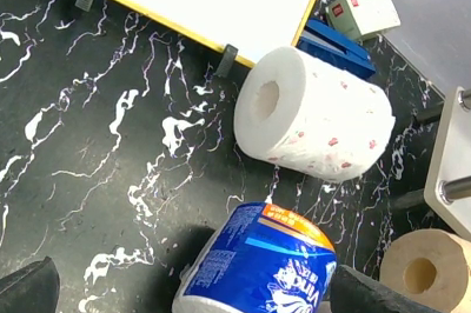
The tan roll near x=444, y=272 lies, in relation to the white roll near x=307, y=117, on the right side of it in the image.
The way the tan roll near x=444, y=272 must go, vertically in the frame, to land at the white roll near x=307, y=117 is up.
